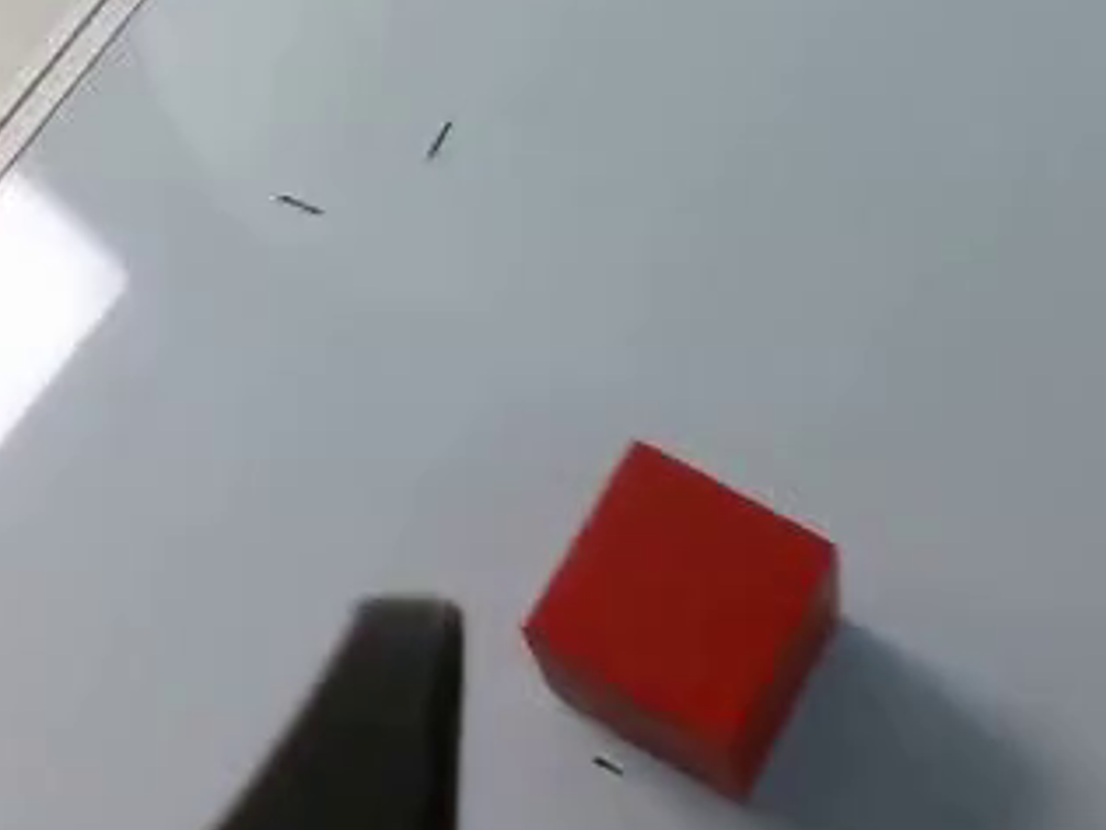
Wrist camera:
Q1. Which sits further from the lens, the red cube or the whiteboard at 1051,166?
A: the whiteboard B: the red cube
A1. A

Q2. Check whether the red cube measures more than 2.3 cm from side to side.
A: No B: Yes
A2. B

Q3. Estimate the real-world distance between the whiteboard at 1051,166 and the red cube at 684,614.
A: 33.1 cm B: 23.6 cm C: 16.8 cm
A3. C

